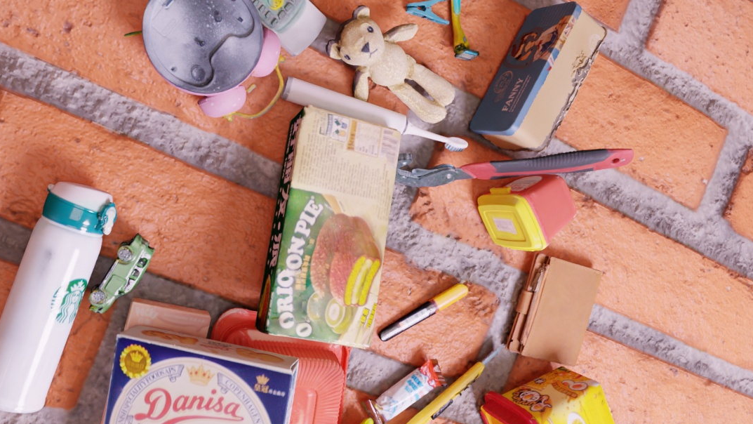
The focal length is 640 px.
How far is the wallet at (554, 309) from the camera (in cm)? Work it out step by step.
Endpoints: (567, 261), (538, 359)
Actual size ≈ 13.1 cm
Apparent size = √((567 - 538)² + (359 - 261)²) = 102 px
Depth = focal length · actual size / apparent size = 640 · 13.1 / 102 = 82.2 cm
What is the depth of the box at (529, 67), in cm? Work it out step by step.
Endpoints: (577, 4), (501, 148)
Actual size ≈ 18.9 cm
Apparent size = √((577 - 501)² + (148 - 4)²) = 163 px
Depth = focal length · actual size / apparent size = 640 · 18.9 / 163 = 74.2 cm
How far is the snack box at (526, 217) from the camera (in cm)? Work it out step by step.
Endpoints: (477, 210), (576, 210)
Actual size ≈ 11.7 cm
Apparent size = 576 - 477 = 99 px
Depth = focal length · actual size / apparent size = 640 · 11.7 / 99 = 75.6 cm
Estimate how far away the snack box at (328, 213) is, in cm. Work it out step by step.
Endpoints: (345, 115), (313, 340)
Actual size ≈ 24.2 cm
Apparent size = √((345 - 313)² + (340 - 115)²) = 227 px
Depth = focal length · actual size / apparent size = 640 · 24.2 / 227 = 68.2 cm
